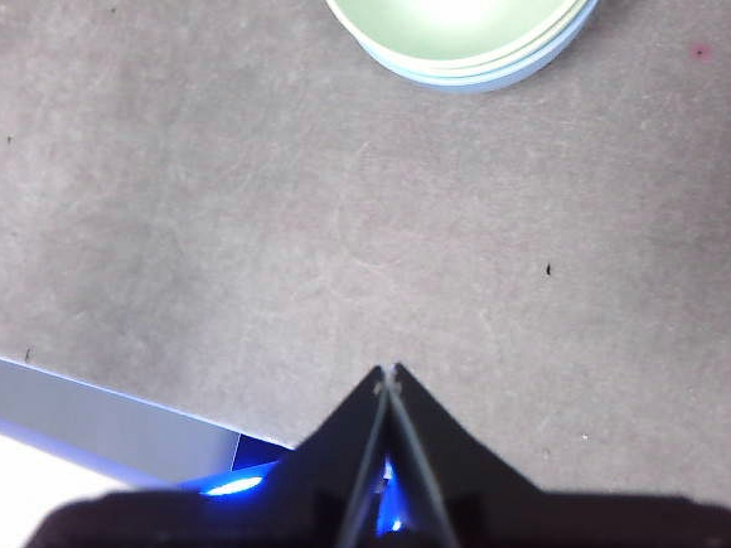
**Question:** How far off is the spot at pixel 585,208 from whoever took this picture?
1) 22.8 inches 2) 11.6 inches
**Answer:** 2

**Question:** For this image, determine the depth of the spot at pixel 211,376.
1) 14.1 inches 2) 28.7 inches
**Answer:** 1

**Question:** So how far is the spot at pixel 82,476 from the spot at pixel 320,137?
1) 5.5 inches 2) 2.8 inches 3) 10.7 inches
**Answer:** 3

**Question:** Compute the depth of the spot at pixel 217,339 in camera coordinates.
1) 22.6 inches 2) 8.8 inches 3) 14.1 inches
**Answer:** 3

